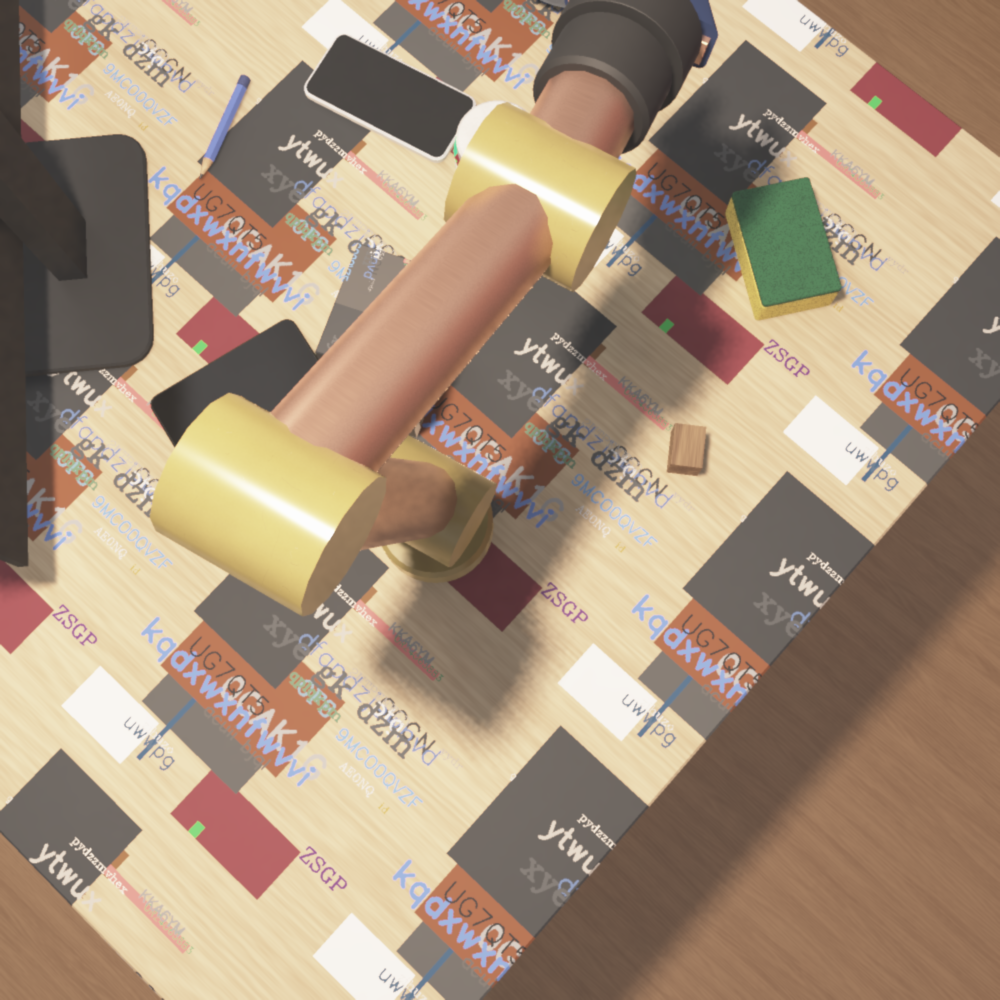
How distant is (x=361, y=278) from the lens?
3.051 feet

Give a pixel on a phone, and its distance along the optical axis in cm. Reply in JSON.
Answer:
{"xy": [389, 97], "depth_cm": 113.2}

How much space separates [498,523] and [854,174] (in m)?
0.45

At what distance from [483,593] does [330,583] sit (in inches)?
18.43

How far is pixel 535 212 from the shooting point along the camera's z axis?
0.64 m

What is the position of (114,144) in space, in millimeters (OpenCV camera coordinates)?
(-347, -320, 1123)

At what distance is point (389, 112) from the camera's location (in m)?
1.13

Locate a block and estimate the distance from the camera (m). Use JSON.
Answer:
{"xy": [686, 449], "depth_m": 1.037}

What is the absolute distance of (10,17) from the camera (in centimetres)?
104.2

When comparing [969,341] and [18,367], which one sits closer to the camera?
[18,367]

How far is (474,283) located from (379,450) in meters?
0.10

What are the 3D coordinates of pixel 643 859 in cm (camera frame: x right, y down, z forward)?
(21.7, 54.3, 188.4)

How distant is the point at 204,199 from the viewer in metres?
1.12

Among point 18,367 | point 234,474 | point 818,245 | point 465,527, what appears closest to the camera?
point 234,474

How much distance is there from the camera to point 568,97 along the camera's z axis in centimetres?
67.9

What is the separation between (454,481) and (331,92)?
433 millimetres

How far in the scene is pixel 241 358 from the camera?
3.547ft

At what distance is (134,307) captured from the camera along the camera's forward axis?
1.09 metres
